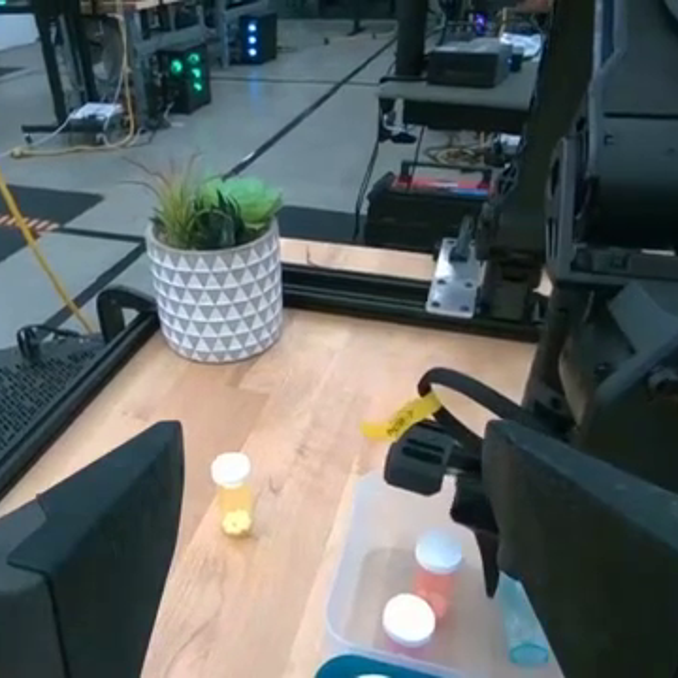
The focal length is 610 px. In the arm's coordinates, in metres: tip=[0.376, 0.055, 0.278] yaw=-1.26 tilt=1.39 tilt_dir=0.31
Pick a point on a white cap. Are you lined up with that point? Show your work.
White cap: at (409, 618)
Spot straight below the gripper: below the image
Gap right in the image: about 0.052 m
Gap up in the image: about 0.115 m
Image right, in the arm's axes = (cos(yaw), sin(yaw)) = (cos(-1.26), sin(-1.26)) = (0.306, -0.952)
Image up, in the arm's axes = (-sin(yaw), cos(yaw)) = (0.952, 0.306)
Move = gap right * image right + gap up * image up = 0.052 * (0.306, -0.952) + 0.115 * (0.952, 0.306) = (0.125, -0.014) m
Goal = tip + move = (0.376, 0.055) + (0.125, -0.014) = (0.501, 0.041) m
Length of the move = sqrt(0.125^2 + (-0.014)^2) = 0.126 m
Lined up (within 0.02 m)? 0.126 >= 0.02, so no
